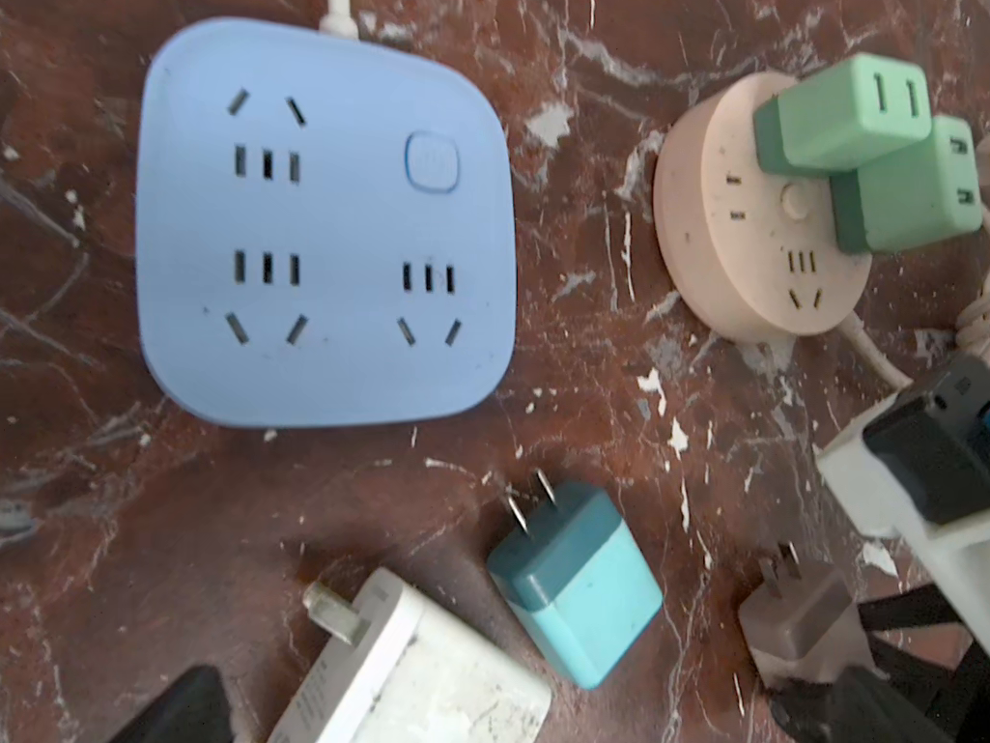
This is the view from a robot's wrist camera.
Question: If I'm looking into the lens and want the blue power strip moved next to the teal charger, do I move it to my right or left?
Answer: left

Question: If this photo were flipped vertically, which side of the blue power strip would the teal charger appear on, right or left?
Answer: right

